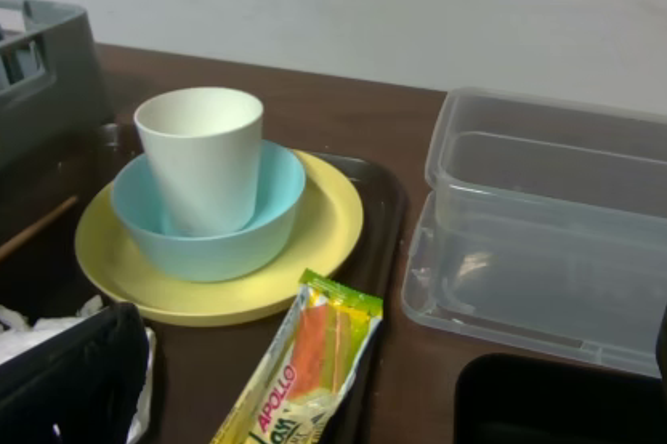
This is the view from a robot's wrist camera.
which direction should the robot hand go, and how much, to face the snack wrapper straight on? Translate 4.4 cm left and 13.3 cm down.
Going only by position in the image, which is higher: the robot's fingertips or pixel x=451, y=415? In the image, the robot's fingertips appear higher than pixel x=451, y=415.
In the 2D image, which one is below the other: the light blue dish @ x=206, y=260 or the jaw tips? In the 2D image, the jaw tips are below the light blue dish @ x=206, y=260.
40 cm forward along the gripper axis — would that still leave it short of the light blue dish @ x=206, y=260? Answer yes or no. no
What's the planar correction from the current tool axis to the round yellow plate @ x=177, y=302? The sideways and vertical offset from the gripper's axis to the round yellow plate @ x=177, y=302 is 12.6 cm left and 13.2 cm down.
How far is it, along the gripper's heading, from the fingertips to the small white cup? Looks like 19.8 cm.
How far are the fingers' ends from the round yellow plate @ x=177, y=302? The fingertips are 24.7 cm from the round yellow plate.
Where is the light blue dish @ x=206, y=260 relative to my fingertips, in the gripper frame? Measured from the fingertips in the tool frame, the light blue dish @ x=206, y=260 lies 10.7 cm left, 10.7 cm down and 17.3 cm forward.
